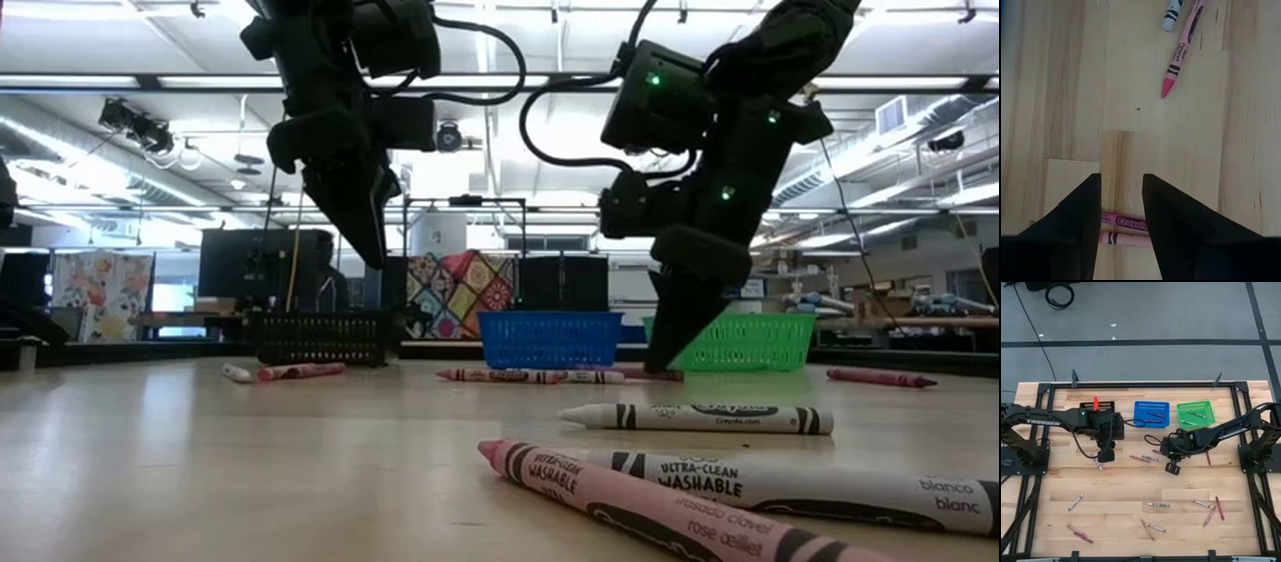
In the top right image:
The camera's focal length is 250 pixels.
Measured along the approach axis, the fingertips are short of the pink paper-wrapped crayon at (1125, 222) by 0.064 m.
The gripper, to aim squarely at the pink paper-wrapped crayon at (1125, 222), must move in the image down.
